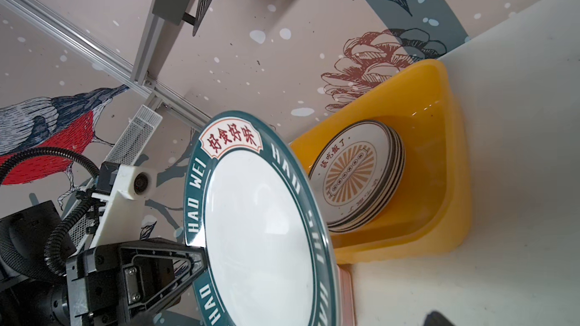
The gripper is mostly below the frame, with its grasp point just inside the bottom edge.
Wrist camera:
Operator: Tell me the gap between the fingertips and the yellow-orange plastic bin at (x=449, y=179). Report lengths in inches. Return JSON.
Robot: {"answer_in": 9}
